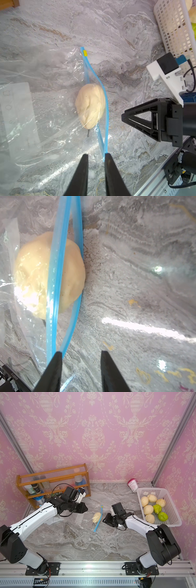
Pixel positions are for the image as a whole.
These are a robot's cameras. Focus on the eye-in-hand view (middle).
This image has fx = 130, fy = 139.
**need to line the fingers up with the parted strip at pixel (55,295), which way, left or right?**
The answer is left.

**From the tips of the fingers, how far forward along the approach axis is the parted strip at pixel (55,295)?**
The parted strip at pixel (55,295): 32 millimetres.

